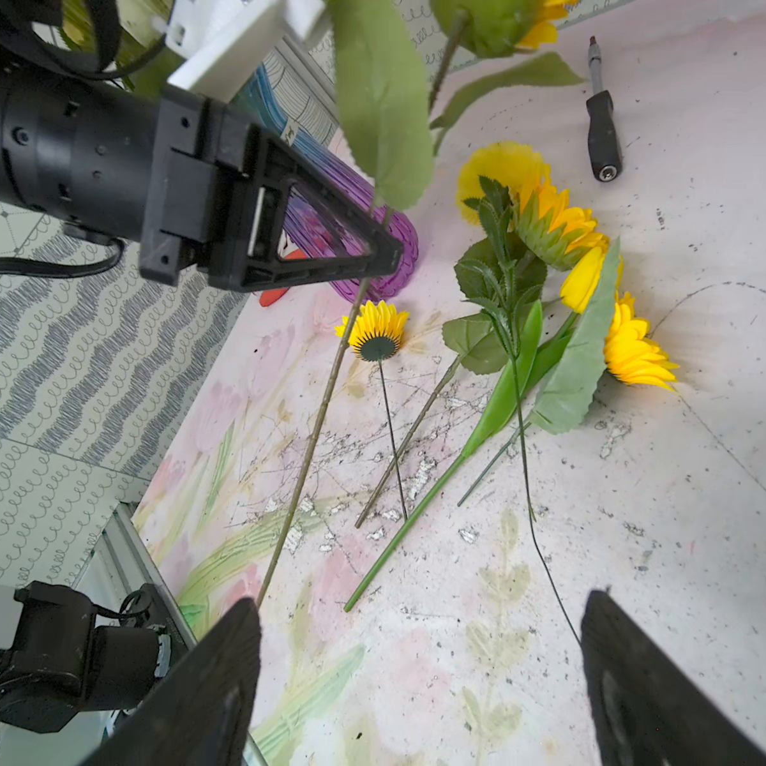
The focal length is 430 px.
Compute the left/right, up/down and forward/back components of the move to the screwdriver near 603,133, in the hand frame. Reply in plain English. -> The gripper-frame move from the fingertips to the screwdriver near 603,133 is 5.8 inches to the right, 3.8 inches up and 12.9 inches forward.
how far from the small sunflower near 375,332 are the gripper tips right now
Reply in plain English. -> From the fingertips, the distance to the small sunflower near 375,332 comes to 12.3 inches.
